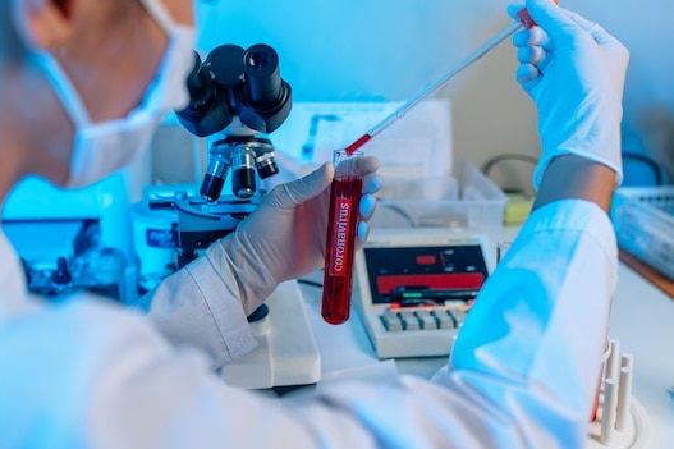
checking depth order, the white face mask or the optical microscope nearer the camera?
white face mask
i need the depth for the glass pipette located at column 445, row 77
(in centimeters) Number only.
84.8
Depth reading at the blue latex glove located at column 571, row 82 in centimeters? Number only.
80.8
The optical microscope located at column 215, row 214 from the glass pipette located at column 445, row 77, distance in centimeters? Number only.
23.9
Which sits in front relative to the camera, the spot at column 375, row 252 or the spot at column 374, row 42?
spot at column 375, row 252
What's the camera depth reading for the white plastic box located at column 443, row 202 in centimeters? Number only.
110.4
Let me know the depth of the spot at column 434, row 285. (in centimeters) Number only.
100.9
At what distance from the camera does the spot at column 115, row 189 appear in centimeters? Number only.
104.3
